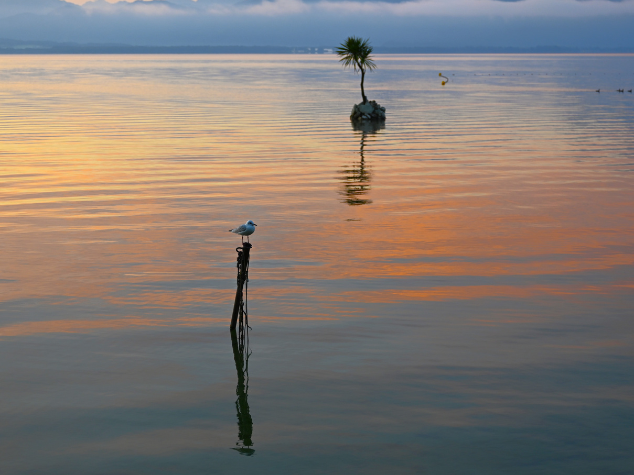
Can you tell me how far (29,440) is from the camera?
41.2 ft

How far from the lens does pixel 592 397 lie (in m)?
14.2

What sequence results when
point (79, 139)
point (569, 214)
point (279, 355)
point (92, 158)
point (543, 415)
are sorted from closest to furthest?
point (543, 415)
point (279, 355)
point (569, 214)
point (92, 158)
point (79, 139)

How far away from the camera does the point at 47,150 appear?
45.4m

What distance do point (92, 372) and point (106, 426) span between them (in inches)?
88.8

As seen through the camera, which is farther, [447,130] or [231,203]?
[447,130]

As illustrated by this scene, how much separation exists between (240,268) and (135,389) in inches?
134

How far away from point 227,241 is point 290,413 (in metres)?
11.9

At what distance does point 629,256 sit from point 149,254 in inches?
561

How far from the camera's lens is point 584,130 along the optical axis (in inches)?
2343

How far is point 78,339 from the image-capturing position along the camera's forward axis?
16666 millimetres

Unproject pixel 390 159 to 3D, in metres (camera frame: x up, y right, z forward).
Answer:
(4.42, 4.18, 44.14)

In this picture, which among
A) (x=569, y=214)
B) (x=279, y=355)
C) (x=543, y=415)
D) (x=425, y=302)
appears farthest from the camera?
(x=569, y=214)

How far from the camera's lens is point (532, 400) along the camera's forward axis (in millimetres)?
14091

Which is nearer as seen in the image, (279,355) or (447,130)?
(279,355)

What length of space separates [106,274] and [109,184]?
48.1 ft

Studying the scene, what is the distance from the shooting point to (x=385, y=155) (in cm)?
4594

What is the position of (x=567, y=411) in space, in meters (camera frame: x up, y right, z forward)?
(-3.02, 4.33, 13.68)

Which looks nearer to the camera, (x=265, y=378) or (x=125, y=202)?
(x=265, y=378)

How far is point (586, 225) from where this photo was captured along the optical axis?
90.0 ft

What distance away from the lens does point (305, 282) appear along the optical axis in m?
20.8

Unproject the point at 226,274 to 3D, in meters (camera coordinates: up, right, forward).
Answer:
(-1.02, -2.47, 21.26)

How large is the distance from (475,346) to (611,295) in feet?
17.5
